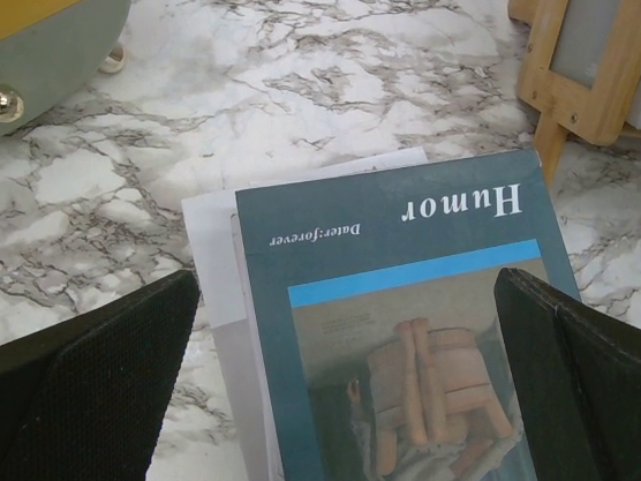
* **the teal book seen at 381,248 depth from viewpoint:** 10.2 inches
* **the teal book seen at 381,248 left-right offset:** right: 0.5 inches
